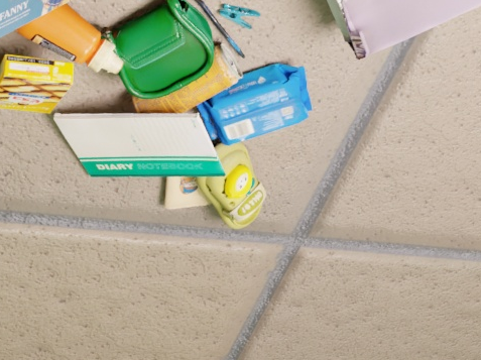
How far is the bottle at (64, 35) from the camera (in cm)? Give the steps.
Opposite edges: (23, 26), (120, 71)
True size across the view ≈ 13.2 cm
Size in pixels = sqrt((120 - 23)^2 + (71 - 26)^2) = 107 px
Focal length ≈ 930 px
Distance = focal length * true size / size in pixels = 930 * 13.2 / 107 = 114.7 cm
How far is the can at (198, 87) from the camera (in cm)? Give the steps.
Opposite edges: (139, 112), (236, 53)
True size across the view ≈ 15.4 cm
Size in pixels = sqrt((236 - 139)^2 + (112 - 53)^2) = 114 px
Distance = focal length * true size / size in pixels = 930 * 15.4 / 114 = 125.6 cm
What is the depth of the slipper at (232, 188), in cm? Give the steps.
Opposite edges: (215, 147), (250, 223)
True size across the view ≈ 12.5 cm
Size in pixels = sqrt((250 - 215)^2 + (223 - 147)^2) = 84 px
Distance = focal length * true size / size in pixels = 930 * 12.5 / 84 = 138.4 cm
